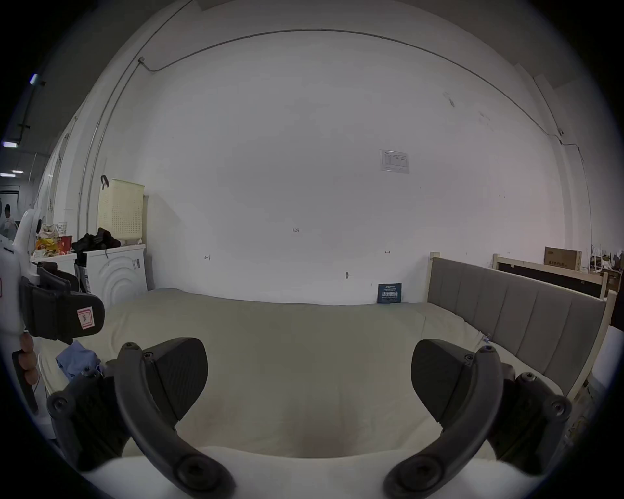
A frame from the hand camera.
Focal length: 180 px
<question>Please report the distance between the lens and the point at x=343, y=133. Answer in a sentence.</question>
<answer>The z-distance from the camera to the point at x=343, y=133 is 111.0 cm.</answer>
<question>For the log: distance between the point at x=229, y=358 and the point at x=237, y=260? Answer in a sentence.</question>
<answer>The distance separating the point at x=229, y=358 and the point at x=237, y=260 is roughly 75.7 cm.</answer>
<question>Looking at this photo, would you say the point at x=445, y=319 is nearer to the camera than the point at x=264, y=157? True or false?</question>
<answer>true</answer>
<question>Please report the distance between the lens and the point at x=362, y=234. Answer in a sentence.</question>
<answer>Seen from the camera, the point at x=362, y=234 lies at a depth of 115.8 cm.</answer>
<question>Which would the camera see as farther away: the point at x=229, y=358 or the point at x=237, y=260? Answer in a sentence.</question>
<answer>Comparing the point at x=237, y=260 and the point at x=229, y=358, the more distant object is the point at x=237, y=260.</answer>
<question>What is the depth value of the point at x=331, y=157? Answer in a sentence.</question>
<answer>Along the camera's viewing axis, the point at x=331, y=157 is 112.7 cm out.</answer>
